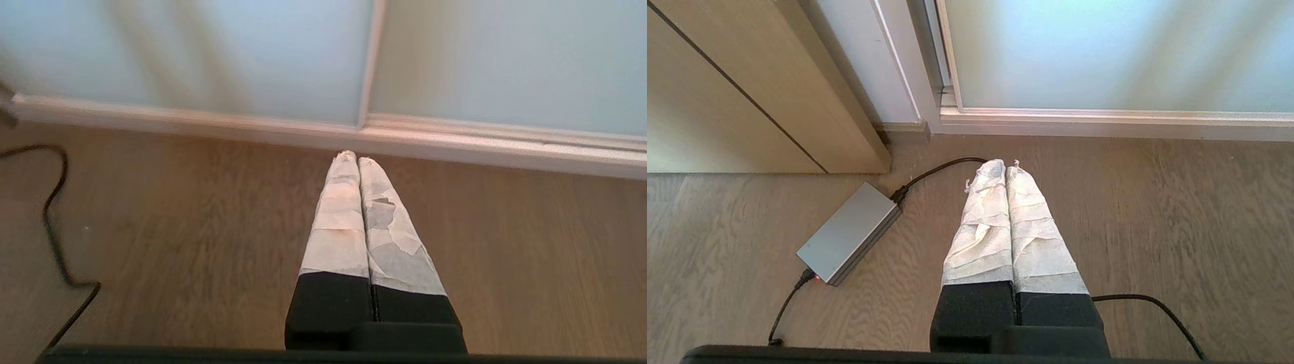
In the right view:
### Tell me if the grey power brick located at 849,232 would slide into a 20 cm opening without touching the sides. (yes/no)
yes

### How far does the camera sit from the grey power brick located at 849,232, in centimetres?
71.8

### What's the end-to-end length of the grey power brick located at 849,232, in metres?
0.218

